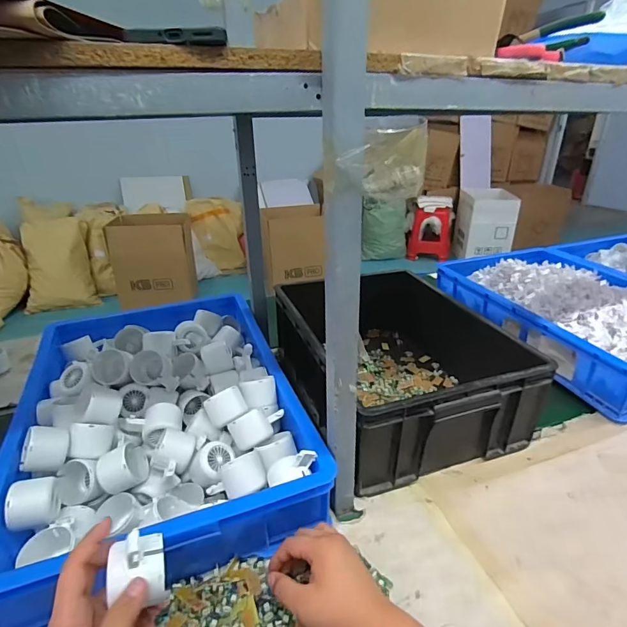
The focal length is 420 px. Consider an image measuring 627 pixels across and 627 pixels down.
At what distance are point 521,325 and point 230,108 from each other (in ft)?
2.738

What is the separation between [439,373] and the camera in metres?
0.911

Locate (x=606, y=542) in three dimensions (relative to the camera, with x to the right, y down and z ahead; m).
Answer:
(0.401, 0.313, 0.568)

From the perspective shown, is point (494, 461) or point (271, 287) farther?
point (271, 287)

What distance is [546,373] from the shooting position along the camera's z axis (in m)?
0.641

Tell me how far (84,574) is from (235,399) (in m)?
0.296

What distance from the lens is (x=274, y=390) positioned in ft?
2.231

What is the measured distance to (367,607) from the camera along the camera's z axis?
41.4 cm

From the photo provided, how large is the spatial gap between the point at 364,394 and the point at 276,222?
1.268 ft

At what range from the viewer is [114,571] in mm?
368

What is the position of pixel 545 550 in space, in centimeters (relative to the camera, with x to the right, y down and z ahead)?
(31.4, 32.0, 56.2)

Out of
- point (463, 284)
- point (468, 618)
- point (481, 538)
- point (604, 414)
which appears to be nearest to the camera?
point (468, 618)

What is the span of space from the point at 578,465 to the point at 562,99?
22.06 inches

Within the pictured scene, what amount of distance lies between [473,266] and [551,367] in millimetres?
686

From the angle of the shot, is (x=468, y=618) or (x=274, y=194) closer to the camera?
(x=468, y=618)

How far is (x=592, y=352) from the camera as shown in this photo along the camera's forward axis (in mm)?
792

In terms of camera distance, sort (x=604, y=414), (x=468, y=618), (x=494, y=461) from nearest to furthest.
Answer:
(x=468, y=618)
(x=494, y=461)
(x=604, y=414)

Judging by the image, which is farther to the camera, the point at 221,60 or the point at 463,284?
the point at 463,284

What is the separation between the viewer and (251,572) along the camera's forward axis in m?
0.515

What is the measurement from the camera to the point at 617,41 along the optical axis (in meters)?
0.527

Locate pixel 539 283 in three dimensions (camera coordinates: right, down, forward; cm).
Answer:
(57.0, -7.5, 104.9)

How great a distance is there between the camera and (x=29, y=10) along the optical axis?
26.5 centimetres
